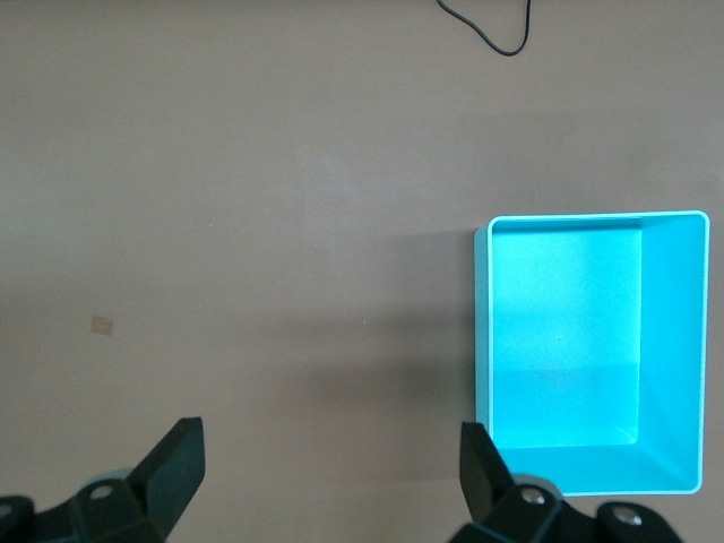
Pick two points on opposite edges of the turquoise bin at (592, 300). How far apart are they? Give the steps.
True span ≈ 33.0 cm
Opposite edges: (591, 215), (594, 494)
Span in the image = √((594 - 591)² + (494 - 215)²) = 279 px
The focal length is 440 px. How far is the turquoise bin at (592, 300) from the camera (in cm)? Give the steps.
Depth = focal length × true span / span in the image = 440 × 33.0 / 279 = 52.0 cm
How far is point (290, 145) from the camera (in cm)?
56.9
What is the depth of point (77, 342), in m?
0.589
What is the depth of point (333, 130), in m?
0.567
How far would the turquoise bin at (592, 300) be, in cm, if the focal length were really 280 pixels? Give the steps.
Depth = focal length × true span / span in the image = 280 × 33.0 / 279 = 33.1 cm
